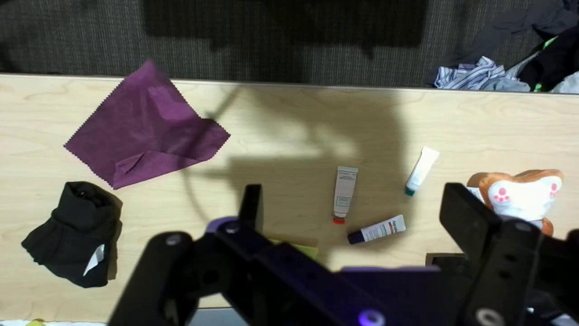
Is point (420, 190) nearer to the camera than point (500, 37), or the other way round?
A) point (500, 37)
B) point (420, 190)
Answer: B
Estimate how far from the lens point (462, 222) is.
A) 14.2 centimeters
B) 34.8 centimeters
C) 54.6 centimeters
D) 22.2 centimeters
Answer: A
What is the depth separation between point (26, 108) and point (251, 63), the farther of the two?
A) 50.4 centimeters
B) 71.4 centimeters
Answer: B
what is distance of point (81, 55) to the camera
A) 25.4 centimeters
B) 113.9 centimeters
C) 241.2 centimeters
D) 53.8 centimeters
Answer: B
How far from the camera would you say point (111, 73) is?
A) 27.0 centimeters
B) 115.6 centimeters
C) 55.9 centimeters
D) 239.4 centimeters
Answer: B
